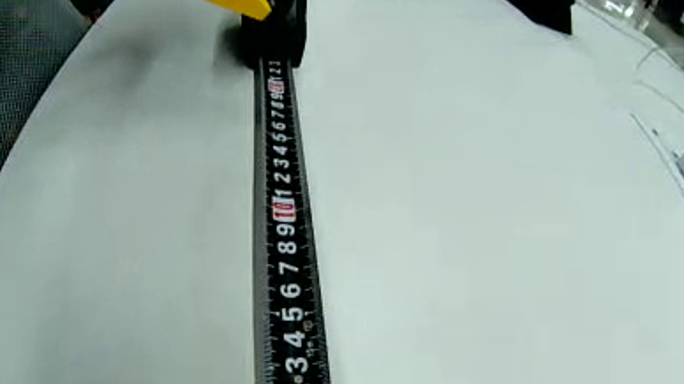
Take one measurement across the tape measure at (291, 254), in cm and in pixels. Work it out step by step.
Actual size ~ 2.4 cm
Endpoints: (257, 258), (315, 252)
Size in the image = sqrt((315 - 257)**2 + (258 - 252)**2) = 58 px
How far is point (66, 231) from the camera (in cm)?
17.0
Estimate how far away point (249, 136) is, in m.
0.21
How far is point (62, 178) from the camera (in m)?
0.19
